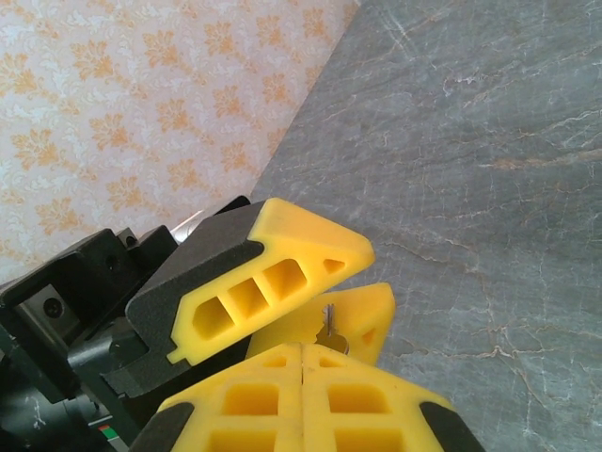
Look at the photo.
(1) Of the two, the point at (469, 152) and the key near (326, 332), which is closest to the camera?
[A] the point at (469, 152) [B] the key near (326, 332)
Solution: [B]
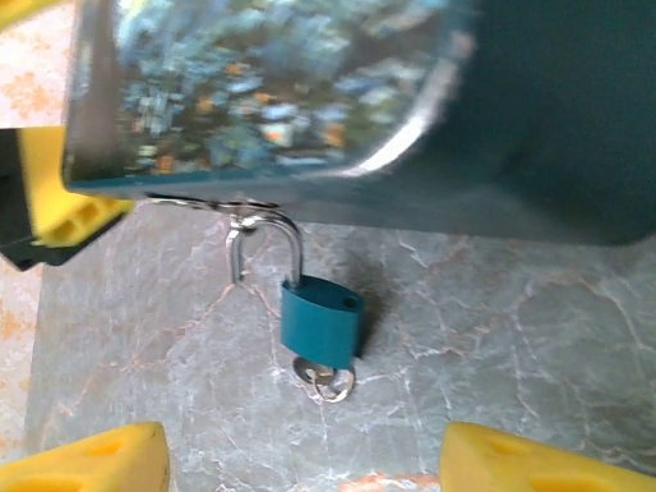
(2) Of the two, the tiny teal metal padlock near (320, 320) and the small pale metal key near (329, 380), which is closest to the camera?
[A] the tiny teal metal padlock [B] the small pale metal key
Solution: [A]
